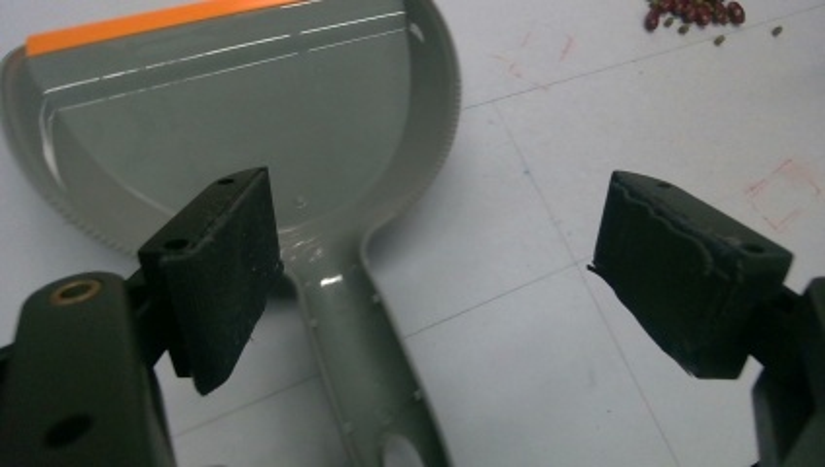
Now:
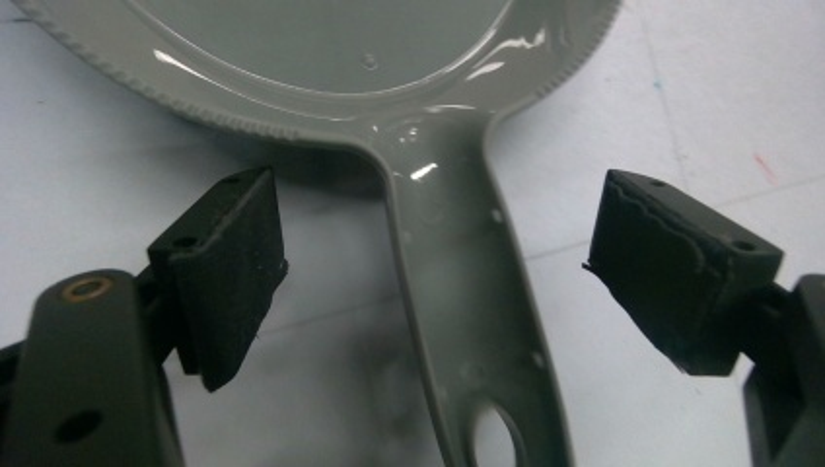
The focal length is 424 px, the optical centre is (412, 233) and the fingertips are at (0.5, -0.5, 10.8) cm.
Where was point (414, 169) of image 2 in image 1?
[319, 278]
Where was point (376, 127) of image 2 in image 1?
[294, 256]
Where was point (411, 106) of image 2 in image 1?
[322, 231]
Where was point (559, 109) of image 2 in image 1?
[447, 206]
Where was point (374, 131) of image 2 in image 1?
[293, 259]
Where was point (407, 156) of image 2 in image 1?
[315, 270]
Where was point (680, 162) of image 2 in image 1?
[557, 226]
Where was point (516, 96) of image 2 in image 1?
[388, 209]
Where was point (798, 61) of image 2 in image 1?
[642, 131]
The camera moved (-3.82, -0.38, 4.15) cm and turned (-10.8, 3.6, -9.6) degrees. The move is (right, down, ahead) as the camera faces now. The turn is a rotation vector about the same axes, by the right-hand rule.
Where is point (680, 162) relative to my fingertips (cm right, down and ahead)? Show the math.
In image 1: (557, 226)
Lens distortion: small
With the camera's turn undone = (557, 226) rotated by (10.8, -3.6, 9.6) degrees = (536, 168)
Shift in x = 536 - 680 = -144 px
Pixels from centre = 536 - 412 = 124 px
Depth = (focal length * move right - pixels from centre * move ahead) / shift = (424 * (-3.82) - 124 * 4.15) / (-144) = (-1619.68 - 514.6) / (-144) = -2134.28 / (-144) = 14.8 cm
Right of the camera = (x - centre x) * depth / focal length = (680 - 412) * 14.8 / 424 = 9.4 cm
Down from the camera = (y - centre y) * depth / focal length = (162 - 233) * 14.8 / 424 = -2.5 cm
From the fingertips = (right, down, depth) - fingertips = (9.4, -2.5, 14.8) - (0.5, -0.5, 10.8) = (8.9, -2.0, 4.0) cm
Between the fingers? no
